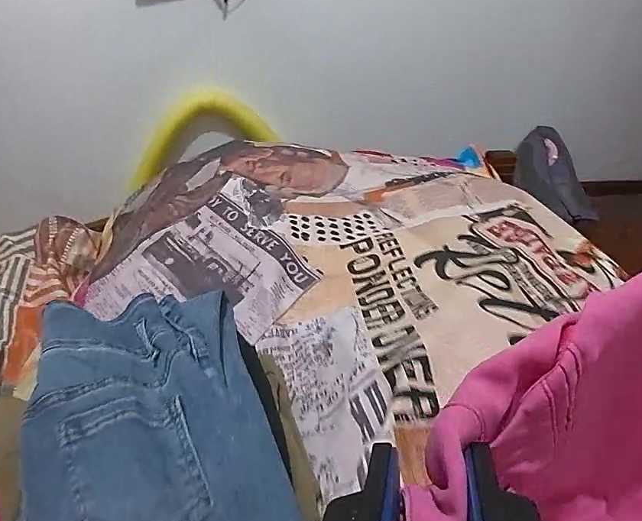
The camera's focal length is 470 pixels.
1. Tell me how far into the scene the spot at (280, 340) sits, measured from the camera. Answer in meters.
It's about 0.50 m away.
2. Is the spot at (433, 299) nearer to the camera than the spot at (309, 218), or the other way round?
The spot at (433, 299), by the look of it.
3. The spot at (309, 218) from the spot at (280, 340), distance, in meters?
That's roughly 0.19 m.
4. Find the distance between the spot at (115, 108) and the spot at (433, 299). Answer in meters.
About 1.25 m, straight-line.
5. Estimate the camera's range to the spot at (112, 176). Answer in meters.
Around 1.41 m.
6. I'm wondering how far the spot at (112, 176) is from the spot at (234, 107). Answer in meters.
About 0.44 m.
7. The spot at (234, 107) — depth, in meters?
1.39 m or so.
8. Please tell me the depth of the spot at (115, 108) as seen from the camera. Answer in meters.
Somewhere near 1.30 m.
